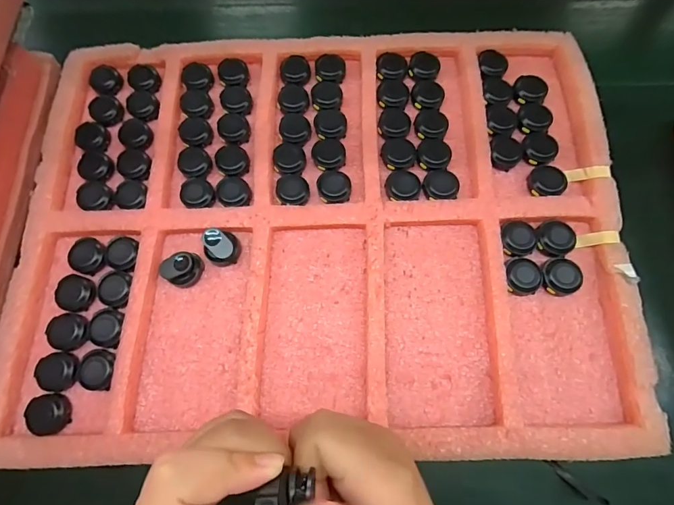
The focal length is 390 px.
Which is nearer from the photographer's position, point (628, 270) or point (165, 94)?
point (628, 270)

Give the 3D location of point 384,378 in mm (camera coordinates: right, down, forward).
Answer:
(35, 95, 296)

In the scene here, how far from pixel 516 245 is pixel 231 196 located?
0.798 ft

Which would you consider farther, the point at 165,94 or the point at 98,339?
the point at 165,94

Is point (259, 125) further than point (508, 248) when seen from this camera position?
Yes

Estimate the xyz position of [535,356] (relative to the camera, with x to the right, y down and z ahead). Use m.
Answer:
(0.154, 0.081, 0.309)

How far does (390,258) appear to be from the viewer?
33.7 centimetres

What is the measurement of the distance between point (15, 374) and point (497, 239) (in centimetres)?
40.0

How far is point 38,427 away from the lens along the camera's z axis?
295 millimetres

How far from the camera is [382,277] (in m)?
0.320

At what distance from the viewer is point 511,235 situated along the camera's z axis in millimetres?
327

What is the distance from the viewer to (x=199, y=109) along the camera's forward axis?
366 mm

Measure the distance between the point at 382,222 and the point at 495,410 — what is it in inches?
6.62

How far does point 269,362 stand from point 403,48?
0.318m

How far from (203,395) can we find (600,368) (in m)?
0.308

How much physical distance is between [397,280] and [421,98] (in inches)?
6.89

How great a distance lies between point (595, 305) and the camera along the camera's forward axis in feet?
1.055

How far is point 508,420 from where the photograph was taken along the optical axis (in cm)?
28.4

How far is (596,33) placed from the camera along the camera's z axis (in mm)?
826

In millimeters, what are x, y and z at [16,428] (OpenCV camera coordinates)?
(-250, 137, 301)

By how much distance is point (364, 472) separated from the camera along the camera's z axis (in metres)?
0.166
